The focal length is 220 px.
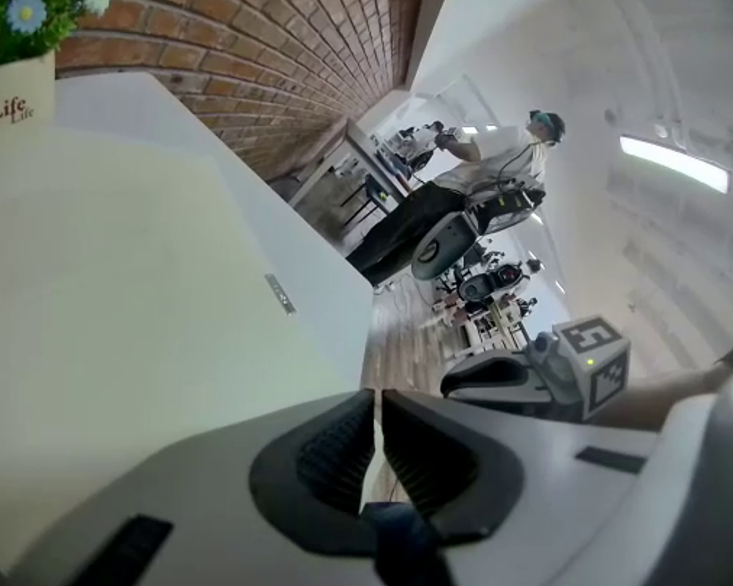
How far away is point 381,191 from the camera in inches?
81.82

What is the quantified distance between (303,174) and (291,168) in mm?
287

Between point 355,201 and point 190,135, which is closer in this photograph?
point 190,135

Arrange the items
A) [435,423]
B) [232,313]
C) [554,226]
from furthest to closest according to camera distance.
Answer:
[554,226]
[232,313]
[435,423]

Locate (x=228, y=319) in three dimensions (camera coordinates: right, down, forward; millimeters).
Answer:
(-126, 24, 180)

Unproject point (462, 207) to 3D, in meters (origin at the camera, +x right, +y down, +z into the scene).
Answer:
(0.508, -0.450, 1.047)

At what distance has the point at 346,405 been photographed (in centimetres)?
9.1

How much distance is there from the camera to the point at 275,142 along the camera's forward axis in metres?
1.007

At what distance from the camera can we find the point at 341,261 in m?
0.380

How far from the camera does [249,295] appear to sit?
0.693 ft

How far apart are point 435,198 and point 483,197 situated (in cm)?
25.0

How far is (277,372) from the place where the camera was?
19.6 cm

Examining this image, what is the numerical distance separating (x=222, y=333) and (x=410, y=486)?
0.585 ft

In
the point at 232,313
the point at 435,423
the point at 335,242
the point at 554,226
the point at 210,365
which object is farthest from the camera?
the point at 554,226

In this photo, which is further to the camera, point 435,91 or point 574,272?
point 574,272

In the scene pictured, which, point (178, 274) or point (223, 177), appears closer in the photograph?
point (178, 274)

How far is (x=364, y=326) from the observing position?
34.4cm

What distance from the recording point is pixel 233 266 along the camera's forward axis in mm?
210

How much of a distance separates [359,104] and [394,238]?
1415 millimetres

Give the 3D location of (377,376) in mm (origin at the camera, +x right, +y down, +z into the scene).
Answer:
(75, 593, 1487)

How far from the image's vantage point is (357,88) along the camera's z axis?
1.166 metres

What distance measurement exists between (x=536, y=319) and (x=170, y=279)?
405.2cm

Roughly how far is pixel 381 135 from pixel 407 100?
126.3 cm
